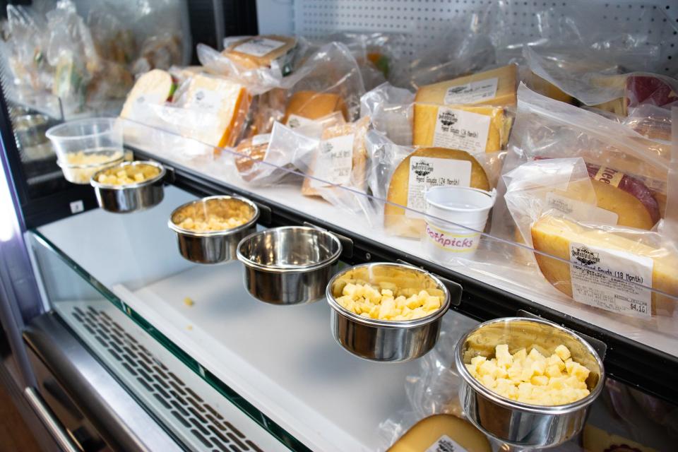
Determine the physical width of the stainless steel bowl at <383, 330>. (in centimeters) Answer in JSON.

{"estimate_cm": 10.1}

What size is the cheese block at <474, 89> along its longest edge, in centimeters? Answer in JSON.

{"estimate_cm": 12.4}

